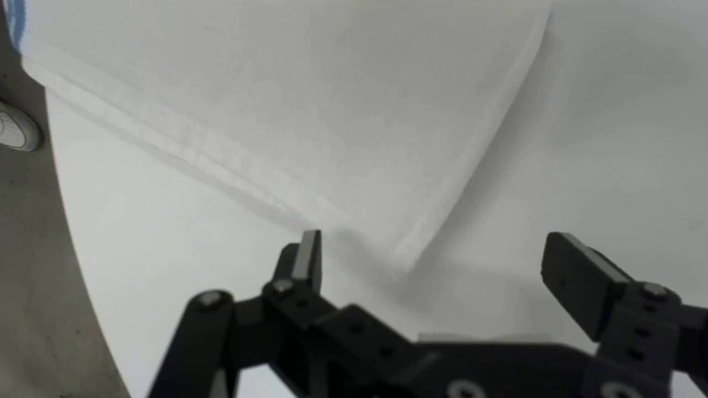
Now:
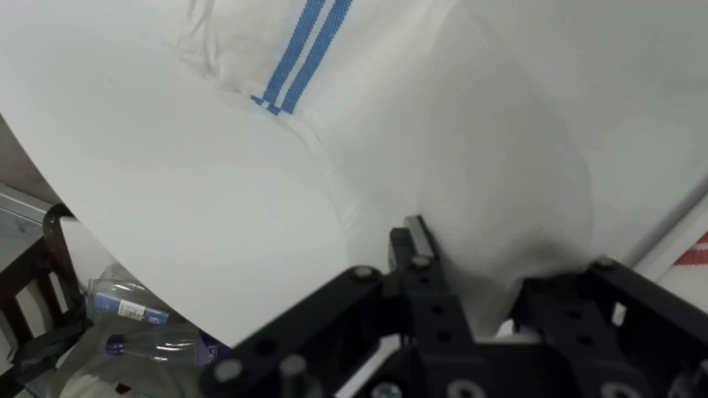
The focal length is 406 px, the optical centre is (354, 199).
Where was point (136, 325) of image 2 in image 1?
out of view
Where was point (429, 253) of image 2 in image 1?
on the gripper
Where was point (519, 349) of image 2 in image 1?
on the gripper
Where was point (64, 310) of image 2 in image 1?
out of view
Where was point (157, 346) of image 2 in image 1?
out of view
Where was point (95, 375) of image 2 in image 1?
out of view
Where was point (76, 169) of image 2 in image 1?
out of view
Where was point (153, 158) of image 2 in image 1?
out of view
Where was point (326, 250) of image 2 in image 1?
out of view
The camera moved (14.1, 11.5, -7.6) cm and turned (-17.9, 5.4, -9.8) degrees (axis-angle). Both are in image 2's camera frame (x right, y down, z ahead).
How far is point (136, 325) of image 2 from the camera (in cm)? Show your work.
Match in image 1: out of view, so can't triangulate
Estimated depth ≈ 65.8 cm
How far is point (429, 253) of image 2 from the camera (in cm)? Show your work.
Match in image 1: it moves with the camera, so can't triangulate
Estimated depth ≈ 13.7 cm
